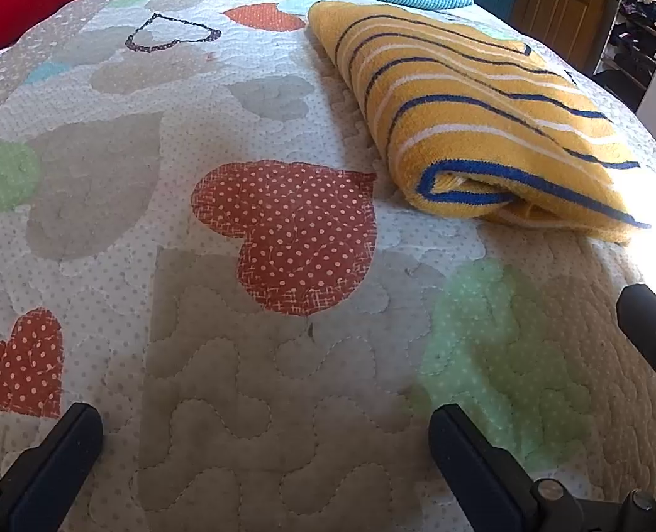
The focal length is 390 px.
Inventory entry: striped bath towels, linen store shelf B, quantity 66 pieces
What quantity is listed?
The listed quantity is 66 pieces.

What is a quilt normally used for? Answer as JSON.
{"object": "quilt", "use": "covering a bed and keeping people warm"}

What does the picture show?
A folded yellow striped towel lies on a quilt patterned with hearts, with dark gripper fingers at the lower edges and right side of the view.

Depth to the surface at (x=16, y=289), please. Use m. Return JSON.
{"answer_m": 0.124}

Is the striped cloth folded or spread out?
The striped cloth is folded.

